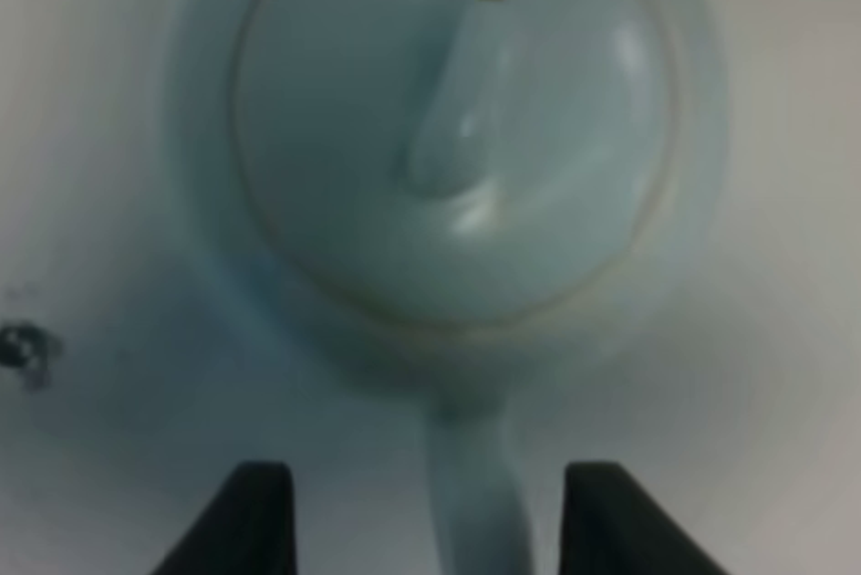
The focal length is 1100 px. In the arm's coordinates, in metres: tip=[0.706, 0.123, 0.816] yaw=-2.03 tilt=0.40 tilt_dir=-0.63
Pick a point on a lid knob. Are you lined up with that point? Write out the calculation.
Lid knob: pixel (456, 115)
Spot straight below the gripper: (396, 401)
Error right in the picture ≈ 0.011 m
Error up in the picture ≈ 0.049 m
Picture right, in the arm's axes = (cos(yaw), sin(yaw)) = (cos(-2.03), sin(-2.03)) = (-0.443, -0.896)
Picture up, in the arm's axes = (-sin(yaw), cos(yaw)) = (0.896, -0.443)
Move = error right × picture right + error up × picture up = 0.011 × (-0.443, -0.896) + 0.049 × (0.896, -0.443) = (0.039, -0.032) m
Goal = tip + move = (0.706, 0.123) + (0.039, -0.032) = (0.745, 0.091) m
Length of the move = √(0.039² + (-0.032)²) = 0.050 m
Lined up (within 0.02 m)? 0.050 ≥ 0.02, so no
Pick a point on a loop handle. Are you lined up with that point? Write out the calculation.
Loop handle: pixel (484, 543)
Spot straight below the gripper: (396, 401)
Error right in the picture ≈ 0.015 m
Error up in the picture ≈ -0.025 m
Picture right, in the arm's axes = (cos(yaw), sin(yaw)) = (cos(-2.03), sin(-2.03)) = (-0.443, -0.896)
Picture up, in the arm's axes = (-sin(yaw), cos(yaw)) = (0.896, -0.443)
Move = error right × picture right + error up × picture up = 0.015 × (-0.443, -0.896) + (-0.025) × (0.896, -0.443) = (-0.029, -0.002) m
Goal = tip + move = (0.706, 0.123) + (-0.029, -0.002) = (0.677, 0.121) m
Length of the move = √((-0.029)² + (-0.002)²) = 0.029 m
Lined up (within 0.02 m)? 0.029 ≥ 0.02, so no
